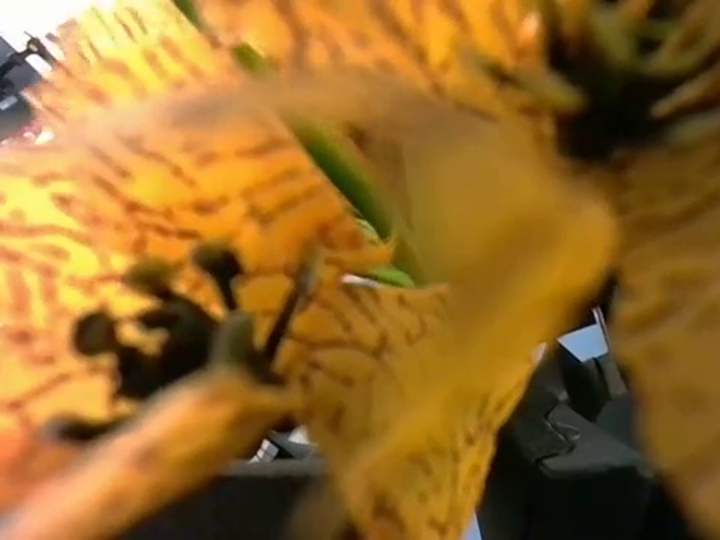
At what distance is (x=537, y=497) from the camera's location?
5.4 cm

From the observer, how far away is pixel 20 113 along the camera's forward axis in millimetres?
2650

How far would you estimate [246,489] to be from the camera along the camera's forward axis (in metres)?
0.04

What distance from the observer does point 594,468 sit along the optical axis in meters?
0.04

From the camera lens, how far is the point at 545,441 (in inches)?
2.34

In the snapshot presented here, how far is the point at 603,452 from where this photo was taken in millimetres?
55

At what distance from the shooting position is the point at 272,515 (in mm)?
36

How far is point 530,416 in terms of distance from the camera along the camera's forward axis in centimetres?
6.7
